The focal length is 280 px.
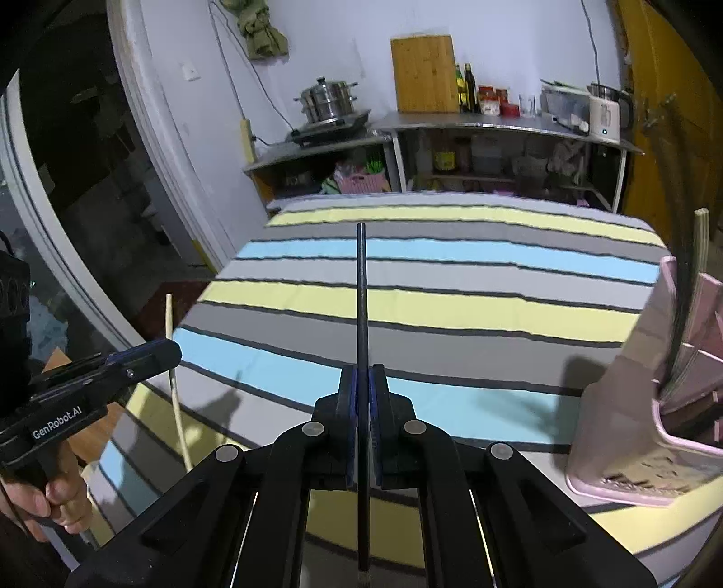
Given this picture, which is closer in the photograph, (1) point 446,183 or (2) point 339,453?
(2) point 339,453

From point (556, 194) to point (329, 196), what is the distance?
41.81 inches

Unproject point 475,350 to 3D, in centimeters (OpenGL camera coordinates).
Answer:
(10.3, -4.2, -23.0)

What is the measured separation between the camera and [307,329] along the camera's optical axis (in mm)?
297

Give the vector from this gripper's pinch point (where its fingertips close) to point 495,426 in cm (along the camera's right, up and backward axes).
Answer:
(10.3, -5.8, -4.9)

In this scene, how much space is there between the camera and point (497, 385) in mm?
202

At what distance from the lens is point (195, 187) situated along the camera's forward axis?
0.987 metres

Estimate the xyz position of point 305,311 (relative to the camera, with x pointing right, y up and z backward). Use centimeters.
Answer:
(-6.2, -1.0, -31.6)

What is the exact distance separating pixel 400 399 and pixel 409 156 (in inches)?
53.93

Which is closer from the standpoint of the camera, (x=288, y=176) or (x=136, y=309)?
(x=288, y=176)

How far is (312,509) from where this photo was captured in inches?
6.47

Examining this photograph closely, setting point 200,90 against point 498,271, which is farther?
point 200,90

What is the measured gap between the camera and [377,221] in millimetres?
429

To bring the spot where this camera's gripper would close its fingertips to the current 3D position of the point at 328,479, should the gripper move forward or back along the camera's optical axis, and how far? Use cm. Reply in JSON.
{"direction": "back", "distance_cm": 6.5}

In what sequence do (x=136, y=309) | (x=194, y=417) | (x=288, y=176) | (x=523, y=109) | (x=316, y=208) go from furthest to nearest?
1. (x=136, y=309)
2. (x=288, y=176)
3. (x=523, y=109)
4. (x=316, y=208)
5. (x=194, y=417)

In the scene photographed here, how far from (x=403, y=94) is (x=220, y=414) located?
150.6 centimetres

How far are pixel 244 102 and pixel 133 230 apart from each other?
224.4 centimetres

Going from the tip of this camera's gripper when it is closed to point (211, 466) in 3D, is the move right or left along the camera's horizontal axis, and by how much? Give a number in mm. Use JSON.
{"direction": "left", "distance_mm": 41}

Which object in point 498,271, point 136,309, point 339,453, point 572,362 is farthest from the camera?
point 136,309

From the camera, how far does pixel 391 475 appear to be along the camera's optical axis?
6.5 centimetres

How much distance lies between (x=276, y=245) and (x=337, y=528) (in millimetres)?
413

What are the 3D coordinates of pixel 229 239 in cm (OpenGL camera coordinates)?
(-63.4, 30.8, -122.8)

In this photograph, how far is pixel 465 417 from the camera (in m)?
0.191

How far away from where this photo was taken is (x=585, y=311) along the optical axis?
0.724 feet

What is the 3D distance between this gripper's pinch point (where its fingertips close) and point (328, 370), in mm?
132

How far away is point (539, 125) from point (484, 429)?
1.188 meters

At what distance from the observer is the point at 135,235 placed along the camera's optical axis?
7.361 ft
